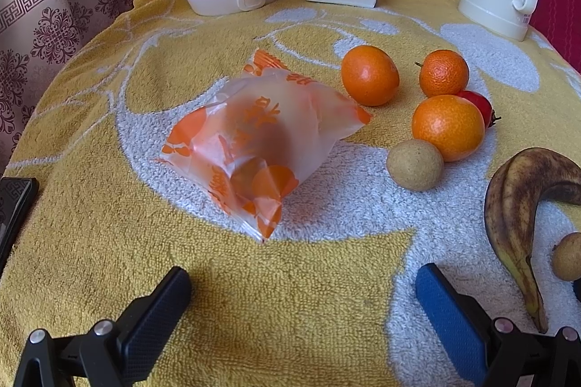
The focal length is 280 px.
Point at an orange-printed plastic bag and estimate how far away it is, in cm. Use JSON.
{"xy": [260, 131], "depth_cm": 10.1}
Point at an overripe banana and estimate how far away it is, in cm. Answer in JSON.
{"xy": [516, 208], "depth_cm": 10.0}
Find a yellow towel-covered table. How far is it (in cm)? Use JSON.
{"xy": [260, 342], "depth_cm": 9.3}
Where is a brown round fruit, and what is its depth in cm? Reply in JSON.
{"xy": [415, 164], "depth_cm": 11.8}
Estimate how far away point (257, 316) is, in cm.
9.9
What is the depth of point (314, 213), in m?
0.126
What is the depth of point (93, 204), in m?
0.130
